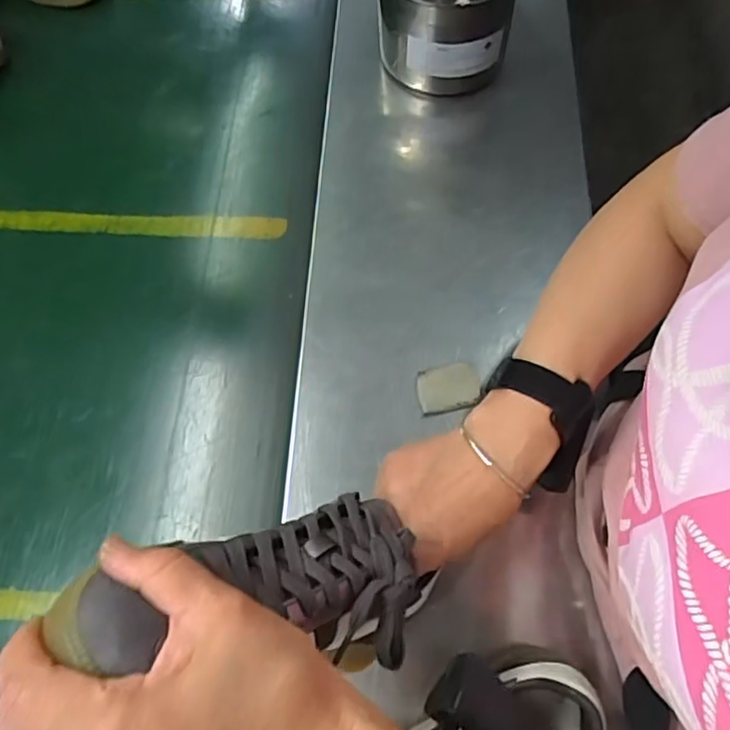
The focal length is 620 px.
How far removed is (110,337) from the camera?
60.2 centimetres

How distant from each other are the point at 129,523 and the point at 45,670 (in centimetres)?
32.7

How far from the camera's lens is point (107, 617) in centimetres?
24.6

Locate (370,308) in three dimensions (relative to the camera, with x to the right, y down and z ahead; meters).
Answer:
(0.007, -0.054, 0.567)

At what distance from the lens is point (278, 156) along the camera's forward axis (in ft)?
2.311

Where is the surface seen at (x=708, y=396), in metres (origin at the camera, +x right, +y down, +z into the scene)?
(0.154, 0.013, 0.266)

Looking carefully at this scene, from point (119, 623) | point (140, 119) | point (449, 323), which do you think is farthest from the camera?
point (140, 119)

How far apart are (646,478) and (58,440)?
485 millimetres

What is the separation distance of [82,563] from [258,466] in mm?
156

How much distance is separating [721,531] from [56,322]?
563 millimetres

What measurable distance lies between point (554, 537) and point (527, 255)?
284 millimetres

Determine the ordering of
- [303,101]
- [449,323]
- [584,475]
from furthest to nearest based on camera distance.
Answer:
1. [303,101]
2. [449,323]
3. [584,475]

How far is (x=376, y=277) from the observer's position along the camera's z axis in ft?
1.900

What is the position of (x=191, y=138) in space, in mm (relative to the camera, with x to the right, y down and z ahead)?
(-232, -311, 844)

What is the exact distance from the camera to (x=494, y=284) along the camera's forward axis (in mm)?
572

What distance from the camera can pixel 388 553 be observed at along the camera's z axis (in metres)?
0.334

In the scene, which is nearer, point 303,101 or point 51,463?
point 51,463

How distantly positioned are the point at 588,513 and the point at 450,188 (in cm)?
34.8

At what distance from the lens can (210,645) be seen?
239 mm

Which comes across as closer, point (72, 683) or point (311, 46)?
point (72, 683)

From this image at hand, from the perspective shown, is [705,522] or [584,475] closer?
[705,522]

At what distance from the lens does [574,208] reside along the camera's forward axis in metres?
0.600

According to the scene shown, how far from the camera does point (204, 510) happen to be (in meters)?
0.540
